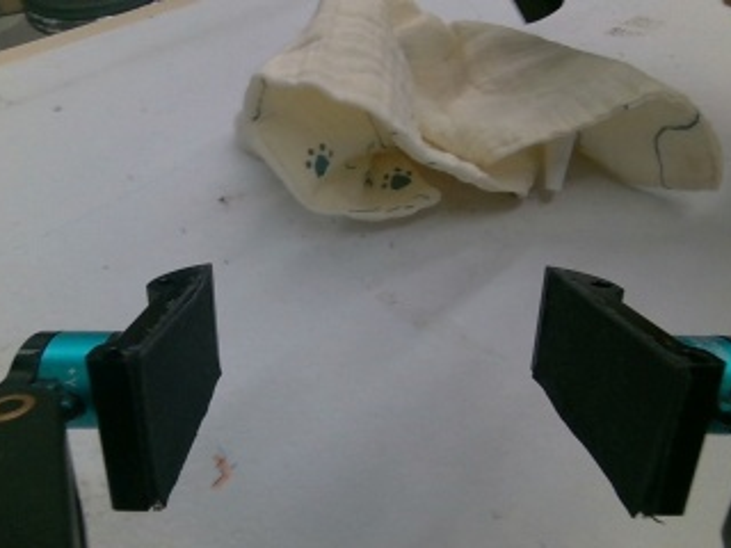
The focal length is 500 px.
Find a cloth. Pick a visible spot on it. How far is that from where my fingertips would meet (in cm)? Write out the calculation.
Where the fingertips would meet: pixel (371, 306), depth: about 11.4 cm
Cloth: pixel (499, 113), depth: about 24.8 cm
Forward = object depth - fingertip depth = 24.8 - 11.4 = 13.4 cm
Right of the fingertips: about 7.6 cm
Down from the fingertips: about -8.8 cm
Straight-line distance = sqrt(forward^2 + right^2 + down^2) = sqrt(13.4^2 + 7.6^2 + (-8.8)^2) = 17.7 cm
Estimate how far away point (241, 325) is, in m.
0.202
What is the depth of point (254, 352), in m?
0.193
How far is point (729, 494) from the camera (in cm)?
15.6
